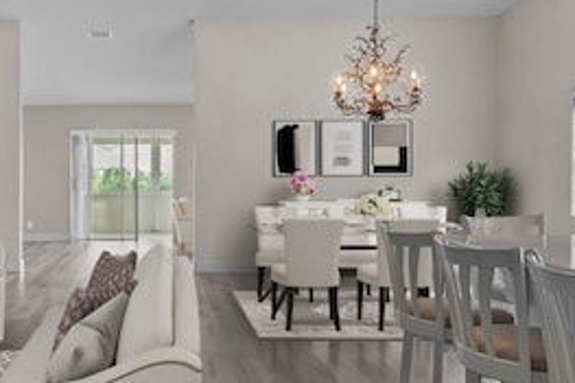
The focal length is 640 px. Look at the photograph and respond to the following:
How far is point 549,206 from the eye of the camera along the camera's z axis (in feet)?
24.2

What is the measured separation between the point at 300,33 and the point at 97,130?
525 centimetres

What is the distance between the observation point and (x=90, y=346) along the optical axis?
2.06m

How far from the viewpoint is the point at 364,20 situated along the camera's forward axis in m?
7.86

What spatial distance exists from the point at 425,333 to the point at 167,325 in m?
1.29

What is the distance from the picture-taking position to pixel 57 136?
11.3m

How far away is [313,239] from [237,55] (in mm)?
3401

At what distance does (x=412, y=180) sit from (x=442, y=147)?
532 mm

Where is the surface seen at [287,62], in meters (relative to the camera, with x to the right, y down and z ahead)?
(-0.06, -1.54, 7.74)

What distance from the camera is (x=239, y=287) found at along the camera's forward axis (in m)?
6.82

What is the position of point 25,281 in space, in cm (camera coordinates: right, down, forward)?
(-296, 103, 678)

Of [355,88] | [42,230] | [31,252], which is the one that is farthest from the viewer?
[42,230]

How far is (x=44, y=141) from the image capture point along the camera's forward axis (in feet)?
36.8

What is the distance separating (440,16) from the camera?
8.08 m

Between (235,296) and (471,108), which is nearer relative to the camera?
(235,296)

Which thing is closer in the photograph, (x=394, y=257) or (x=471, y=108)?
(x=394, y=257)

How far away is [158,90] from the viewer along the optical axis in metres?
10.7

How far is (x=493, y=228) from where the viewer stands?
4.10 metres

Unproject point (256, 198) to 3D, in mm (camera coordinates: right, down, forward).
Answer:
(-416, 74, 7750)

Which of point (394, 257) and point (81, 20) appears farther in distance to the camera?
point (81, 20)

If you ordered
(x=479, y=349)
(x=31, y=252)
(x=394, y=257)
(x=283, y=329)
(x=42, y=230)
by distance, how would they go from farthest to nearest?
1. (x=42, y=230)
2. (x=31, y=252)
3. (x=283, y=329)
4. (x=394, y=257)
5. (x=479, y=349)

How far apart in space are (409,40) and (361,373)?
4.97m

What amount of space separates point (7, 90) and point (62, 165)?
180 inches
